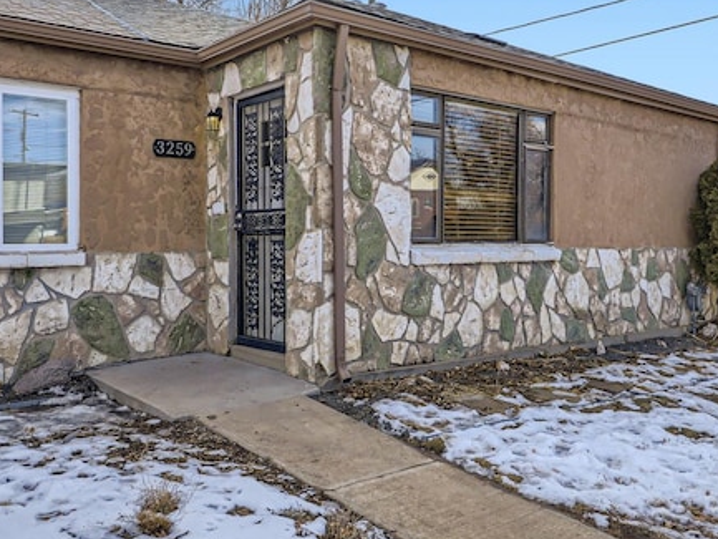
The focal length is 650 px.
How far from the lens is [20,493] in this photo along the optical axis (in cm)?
318

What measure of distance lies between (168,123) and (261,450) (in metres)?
3.39

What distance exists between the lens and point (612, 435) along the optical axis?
426cm

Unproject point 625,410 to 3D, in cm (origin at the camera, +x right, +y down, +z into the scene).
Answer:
(201, 105, 492)

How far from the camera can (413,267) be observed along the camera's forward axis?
5626 millimetres

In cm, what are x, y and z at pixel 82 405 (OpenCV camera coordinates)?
(-205, 100, 489)

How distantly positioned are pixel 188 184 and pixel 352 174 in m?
1.81

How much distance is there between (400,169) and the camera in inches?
218

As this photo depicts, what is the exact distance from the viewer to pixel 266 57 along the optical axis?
5431mm

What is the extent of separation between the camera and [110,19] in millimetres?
6167

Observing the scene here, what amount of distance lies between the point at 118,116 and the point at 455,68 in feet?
10.0

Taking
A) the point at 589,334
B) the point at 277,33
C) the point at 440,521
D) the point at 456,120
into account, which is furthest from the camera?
the point at 589,334

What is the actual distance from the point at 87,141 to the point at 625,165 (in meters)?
5.96

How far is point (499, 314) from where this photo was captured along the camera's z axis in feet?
20.8

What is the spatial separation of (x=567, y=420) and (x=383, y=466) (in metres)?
1.60

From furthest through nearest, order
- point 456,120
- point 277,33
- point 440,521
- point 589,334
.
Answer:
point 589,334
point 456,120
point 277,33
point 440,521

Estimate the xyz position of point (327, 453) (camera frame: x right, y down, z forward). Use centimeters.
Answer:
(-18, 107, 385)

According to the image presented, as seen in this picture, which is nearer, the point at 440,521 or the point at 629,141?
the point at 440,521

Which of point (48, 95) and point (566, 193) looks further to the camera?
point (566, 193)

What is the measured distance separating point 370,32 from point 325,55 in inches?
18.0

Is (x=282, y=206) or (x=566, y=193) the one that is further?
(x=566, y=193)

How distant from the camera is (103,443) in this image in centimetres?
397

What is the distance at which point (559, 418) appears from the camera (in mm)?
4604
